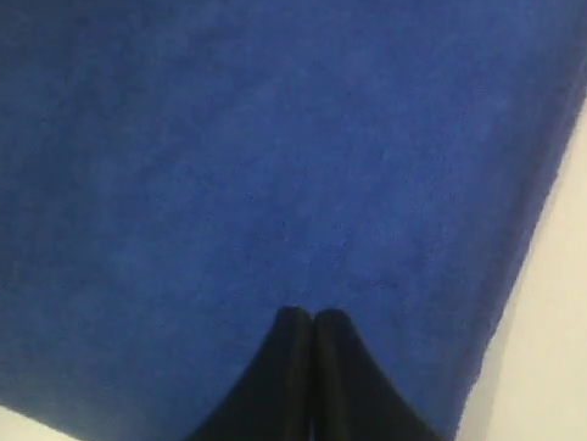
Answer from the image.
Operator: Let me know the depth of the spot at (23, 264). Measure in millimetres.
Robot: About 198 millimetres.
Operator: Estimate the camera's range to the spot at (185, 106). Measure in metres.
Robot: The camera is 0.170 metres from the spot at (185, 106).
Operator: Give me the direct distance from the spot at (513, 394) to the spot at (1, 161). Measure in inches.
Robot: The distance is about 6.6 inches.
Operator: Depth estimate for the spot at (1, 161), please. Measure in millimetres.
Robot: Approximately 192 millimetres.
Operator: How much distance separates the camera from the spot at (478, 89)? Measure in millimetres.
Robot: 146 millimetres or so.
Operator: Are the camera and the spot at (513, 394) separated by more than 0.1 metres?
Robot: Yes.
